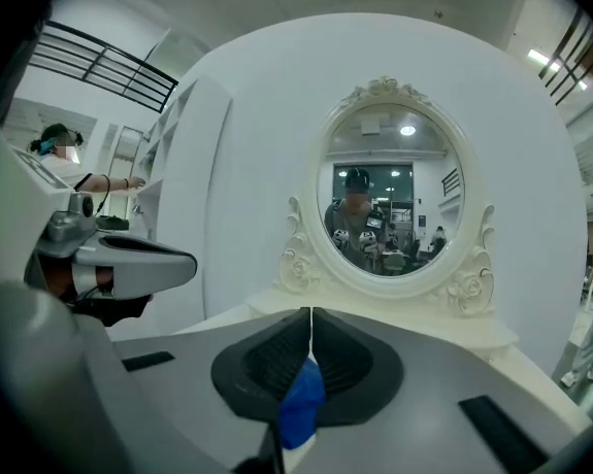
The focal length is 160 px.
**Question:** What is the distance between the camera and pixel (232, 294)? (in mm) Just the number.
**Answer:** 687

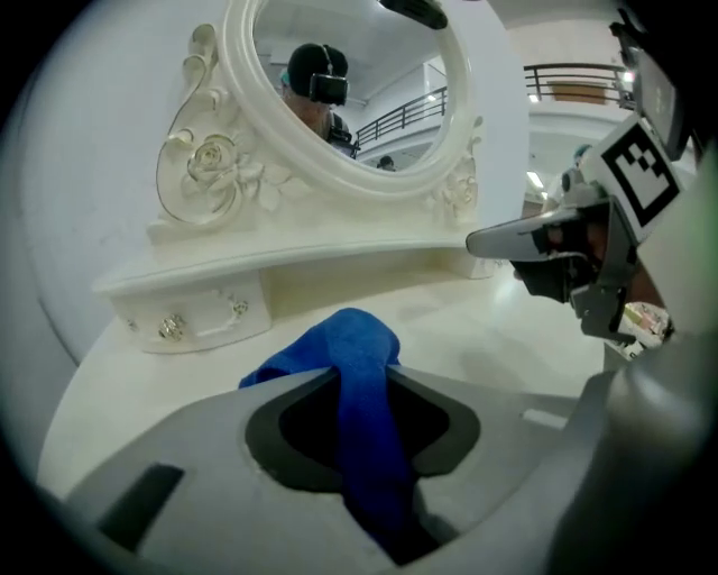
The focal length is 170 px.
**Question:** What is the distance between the camera and pixel (338, 350)? (in mm) Just the number.
**Answer:** 99

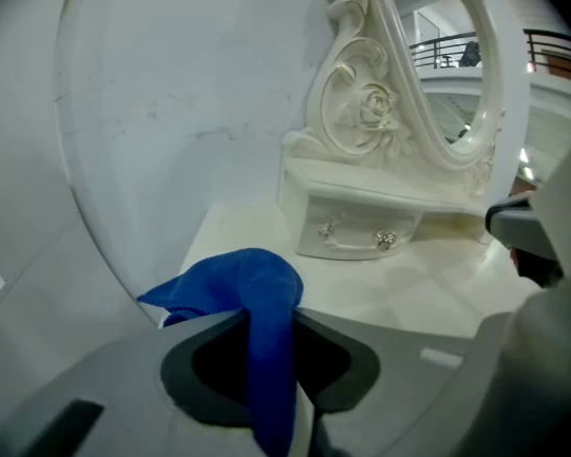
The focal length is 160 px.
**Question:** What is the distance between the camera and pixel (259, 110)? (in mm) Just the number.
**Answer:** 210

